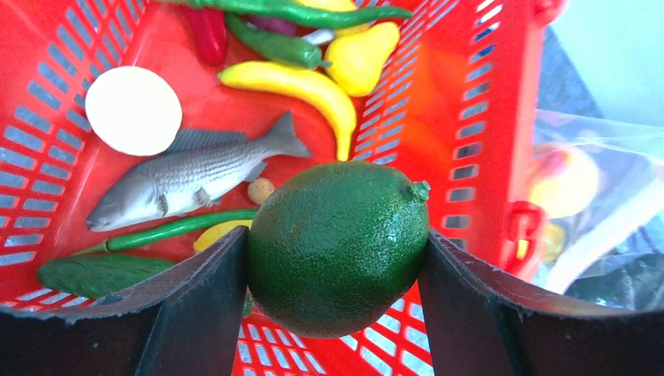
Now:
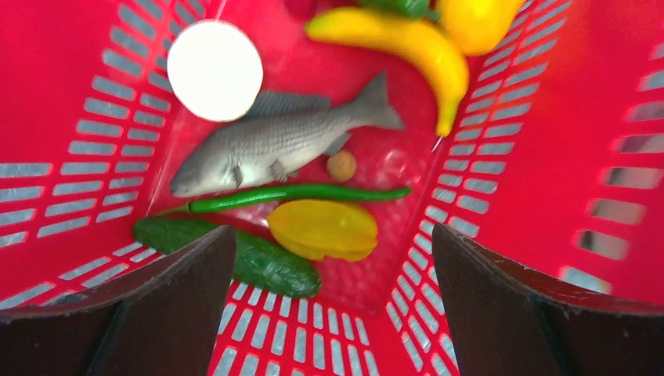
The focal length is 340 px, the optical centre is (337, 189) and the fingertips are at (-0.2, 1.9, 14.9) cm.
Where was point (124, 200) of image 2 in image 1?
[28, 242]
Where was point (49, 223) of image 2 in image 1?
out of view
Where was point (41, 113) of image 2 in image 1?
out of view
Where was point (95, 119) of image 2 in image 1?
[6, 152]
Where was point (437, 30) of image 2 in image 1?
[328, 78]
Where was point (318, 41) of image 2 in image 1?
[231, 87]
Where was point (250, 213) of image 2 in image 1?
[173, 244]
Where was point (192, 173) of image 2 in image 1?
[114, 205]
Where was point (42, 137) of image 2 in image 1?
out of view
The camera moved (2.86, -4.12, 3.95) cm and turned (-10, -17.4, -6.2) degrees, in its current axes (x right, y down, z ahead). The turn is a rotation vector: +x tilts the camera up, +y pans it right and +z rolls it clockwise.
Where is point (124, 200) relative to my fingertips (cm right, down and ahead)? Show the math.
In image 1: (28, 242)
Lens distortion: small
Corrected for the turn = (28, 242) rotated by (10, 17.4, 6.2) degrees = (180, 155)
Disparity in x = 180 − 124 = 56 px
Pixels from centre = 180 − 337 = -157 px
Depth = (focal length × move right − pixels from centre × move ahead) ÷ disparity = (340 × 2.86 − (-157) × 3.95) ÷ 56 = (972.4 − (-620.15)) ÷ 56 = 1592.55 ÷ 56 = 28.4 cm
Right of the camera ≈ -18.0 cm
Down from the camera ≈ 0.9 cm
Offset = (right, down, depth) − fingertips = (-18.0, 0.9, 28.4) − (-0.2, 1.9, 14.9) = (-17.8, -1.0, 13.5) cm
Between the fingers? no
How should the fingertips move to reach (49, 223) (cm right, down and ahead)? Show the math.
In image 1: out of view, so can't triangulate
Depth ≈ 21.8 cm
Right of the camera ≈ -18.7 cm
Down from the camera ≈ 2.3 cm
Offset = (right, down, depth) − fingertips = (-18.7, 2.3, 21.8) − (-0.2, 1.9, 14.9) = (-18.5, 0.4, 6.9) cm
Between the fingers? no
